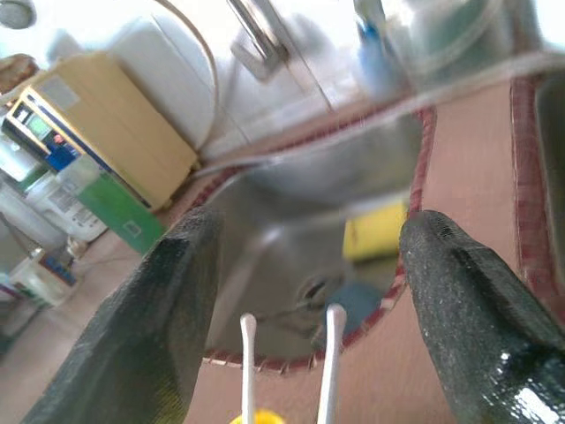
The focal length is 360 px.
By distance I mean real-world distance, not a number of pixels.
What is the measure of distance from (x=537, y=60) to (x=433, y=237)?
0.334m

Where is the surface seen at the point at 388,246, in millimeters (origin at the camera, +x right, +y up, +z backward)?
(142, -50, -472)

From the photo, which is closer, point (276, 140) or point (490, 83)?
point (490, 83)

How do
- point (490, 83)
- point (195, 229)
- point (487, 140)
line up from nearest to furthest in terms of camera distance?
point (195, 229), point (487, 140), point (490, 83)

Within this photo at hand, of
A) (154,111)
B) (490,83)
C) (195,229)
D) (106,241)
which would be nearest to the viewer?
(195,229)

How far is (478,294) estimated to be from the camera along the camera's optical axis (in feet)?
0.211

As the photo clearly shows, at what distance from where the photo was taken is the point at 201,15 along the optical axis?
1.762ft

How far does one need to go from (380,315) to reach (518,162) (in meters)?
0.151

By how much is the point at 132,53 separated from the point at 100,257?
1.318 feet

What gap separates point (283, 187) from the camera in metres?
0.597

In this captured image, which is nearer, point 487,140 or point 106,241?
point 487,140

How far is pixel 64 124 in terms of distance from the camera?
0.554m

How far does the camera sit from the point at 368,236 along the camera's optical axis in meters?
0.503

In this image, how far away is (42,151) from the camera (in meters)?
0.642

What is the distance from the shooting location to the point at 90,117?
57.8 centimetres

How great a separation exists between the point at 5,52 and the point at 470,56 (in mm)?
922

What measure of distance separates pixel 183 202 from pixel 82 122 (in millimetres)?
207

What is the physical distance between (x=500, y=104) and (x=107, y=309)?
35.6 cm

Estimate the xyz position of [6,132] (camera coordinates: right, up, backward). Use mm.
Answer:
(-513, 141, -655)

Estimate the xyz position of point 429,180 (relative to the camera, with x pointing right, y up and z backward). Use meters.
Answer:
(0.125, 0.024, -0.299)

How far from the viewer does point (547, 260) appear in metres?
0.198

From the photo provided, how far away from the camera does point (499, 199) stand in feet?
0.791

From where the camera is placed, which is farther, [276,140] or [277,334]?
[276,140]
